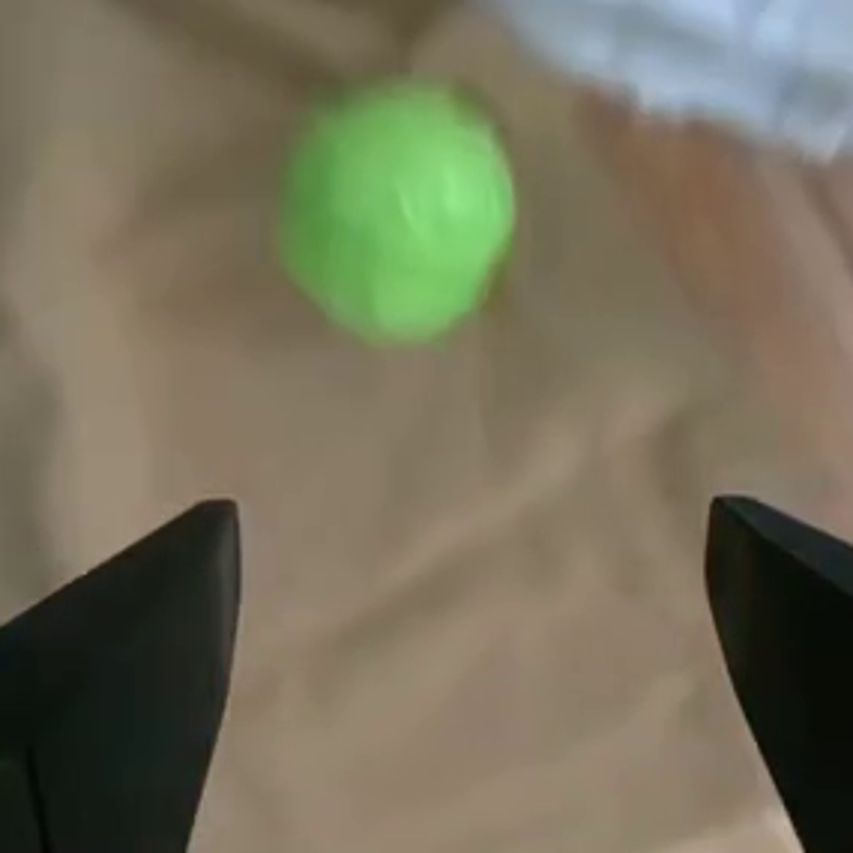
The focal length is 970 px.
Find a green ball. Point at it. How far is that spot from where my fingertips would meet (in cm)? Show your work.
Where the fingertips would meet: pixel (483, 536), depth: about 10.9 cm
Green ball: pixel (396, 205), depth: about 18.8 cm
Ahead = object depth - fingertip depth = 18.8 - 10.9 = 7.9 cm
Right of the fingertips: about -0.9 cm
Down from the fingertips: about -5.1 cm
Total distance = sqrt(ahead^2 + right^2 + down^2) = sqrt(7.9^2 + (-0.9)^2 + (-5.1)^2) = 9.4 cm
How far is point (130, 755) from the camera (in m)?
0.074
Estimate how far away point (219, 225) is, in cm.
23.1
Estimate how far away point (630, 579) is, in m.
0.256
